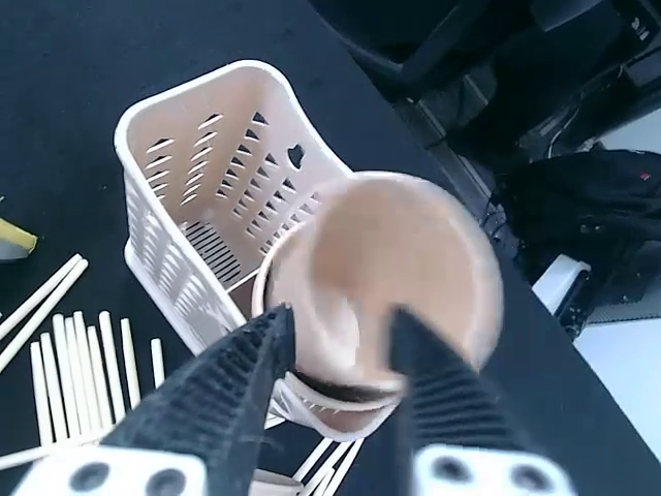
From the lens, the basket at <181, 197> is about 26.6 centimeters away.
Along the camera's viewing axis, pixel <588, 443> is 39.8 centimeters out.
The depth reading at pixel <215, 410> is 9.1 centimeters.
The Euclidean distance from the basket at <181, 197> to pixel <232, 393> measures 18.9 centimeters.
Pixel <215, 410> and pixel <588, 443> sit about 41.6 centimeters from each other.
